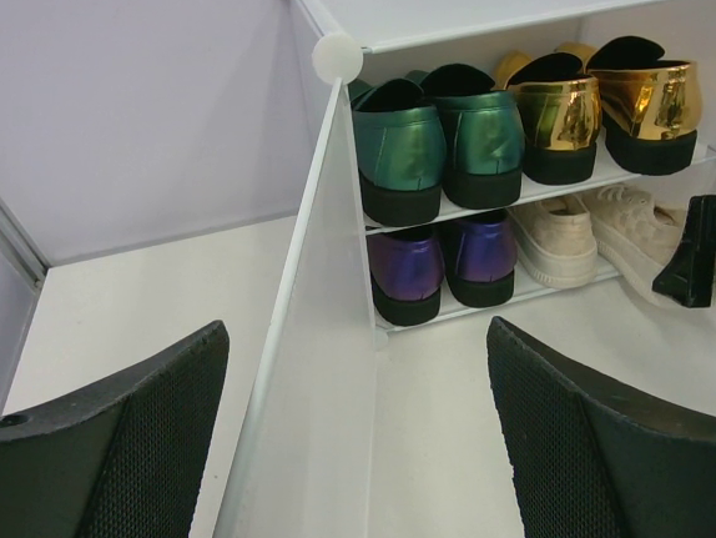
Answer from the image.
In this photo, does point 588,38 lie less than 0.44 m from the point the shot was taken from?
No
Point 188,150 — depth in meters? Answer in a sentence.
It's about 0.666 m away.
How far is point 588,38 away from point 165,391 in meters? Tell me briefly.
Looks like 0.693 m.
Is point 374,19 at a shallower depth than point 252,283?
Yes
Which one is deeper in the image, point 165,391 or point 605,252? Tell me briefly.
Probably point 605,252.
how about point 605,202, is it farther than 0.3 m from the camera
Yes
